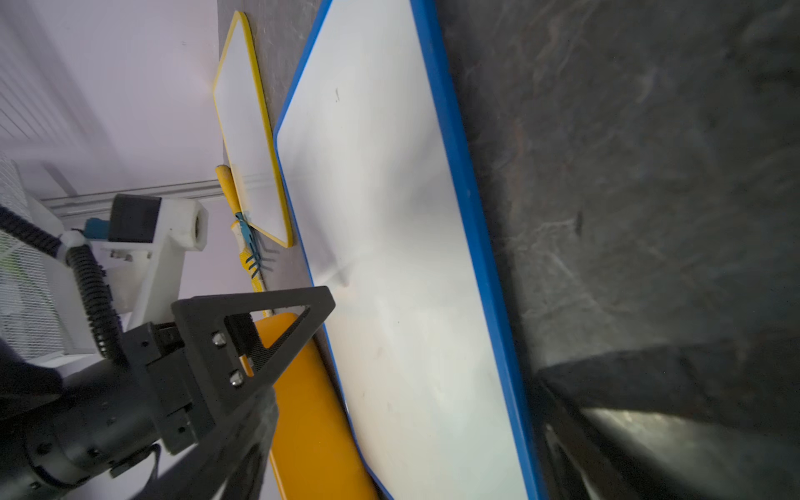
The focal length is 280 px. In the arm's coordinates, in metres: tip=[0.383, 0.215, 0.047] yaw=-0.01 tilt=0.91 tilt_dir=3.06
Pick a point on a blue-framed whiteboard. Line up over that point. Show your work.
Blue-framed whiteboard: pixel (389, 216)
Where the gripper would land: (470, 355)
Error right in the picture ≈ -0.053 m
Error up in the picture ≈ 0.042 m
Picture right, in the arm's axes = (cos(yaw), sin(yaw)) = (cos(-0.01), sin(-0.01)) = (1.000, -0.010)
Picture up, in the arm's axes = (-sin(yaw), cos(yaw)) = (0.010, 1.000)
Move = error right × picture right + error up × picture up = -0.053 × (1.000, -0.010) + 0.042 × (0.010, 1.000) = (-0.053, 0.043) m
Goal = tip + move = (0.383, 0.215) + (-0.053, 0.043) = (0.330, 0.258) m
Distance to move = √((-0.053)² + 0.043²) = 0.068 m
Already lined up (within 0.02 m)? 0.068 ≥ 0.02, so no
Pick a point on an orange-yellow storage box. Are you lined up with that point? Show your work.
Orange-yellow storage box: pixel (312, 411)
Where the gripper would land: (470, 355)
Error right in the picture ≈ -0.149 m
Error up in the picture ≈ -0.161 m
Picture right, in the arm's axes = (cos(yaw), sin(yaw)) = (cos(-0.01), sin(-0.01)) = (1.000, -0.010)
Picture up, in the arm's axes = (-sin(yaw), cos(yaw)) = (0.010, 1.000)
Move = error right × picture right + error up × picture up = -0.149 × (1.000, -0.010) + (-0.161) × (0.010, 1.000) = (-0.151, -0.160) m
Goal = tip + move = (0.383, 0.215) + (-0.151, -0.160) = (0.232, 0.055) m
Distance to move = √((-0.151)² + (-0.160)²) = 0.220 m
Lined up (within 0.02 m)? 0.220 ≥ 0.02, so no
